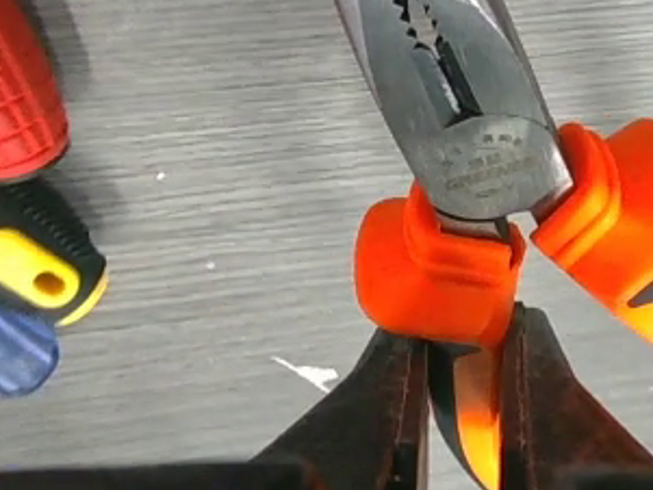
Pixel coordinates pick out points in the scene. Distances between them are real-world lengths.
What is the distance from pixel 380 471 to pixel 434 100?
0.047 m

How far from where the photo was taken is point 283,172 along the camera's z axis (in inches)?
7.87

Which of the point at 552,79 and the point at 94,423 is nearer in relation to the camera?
the point at 552,79

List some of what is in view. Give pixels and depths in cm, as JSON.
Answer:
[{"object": "pliers", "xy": [471, 146], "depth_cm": 10.4}]

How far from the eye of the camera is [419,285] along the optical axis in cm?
11.1

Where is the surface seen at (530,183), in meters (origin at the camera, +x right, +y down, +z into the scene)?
(0.026, -0.008, 0.105)

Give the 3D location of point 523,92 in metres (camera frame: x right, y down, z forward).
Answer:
(0.024, -0.019, 0.102)

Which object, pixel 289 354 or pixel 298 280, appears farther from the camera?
pixel 289 354

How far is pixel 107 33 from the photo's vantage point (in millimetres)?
174

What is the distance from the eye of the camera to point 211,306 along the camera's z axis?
0.231 metres

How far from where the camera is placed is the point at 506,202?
0.348 ft

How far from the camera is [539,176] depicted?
0.344 feet

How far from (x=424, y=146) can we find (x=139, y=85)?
94 mm

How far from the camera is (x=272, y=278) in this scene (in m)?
0.224

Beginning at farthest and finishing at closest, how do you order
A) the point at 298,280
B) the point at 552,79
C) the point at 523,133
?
the point at 298,280 > the point at 552,79 > the point at 523,133

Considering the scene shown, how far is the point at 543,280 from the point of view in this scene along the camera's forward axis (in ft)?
0.756

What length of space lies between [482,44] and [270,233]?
0.119 meters
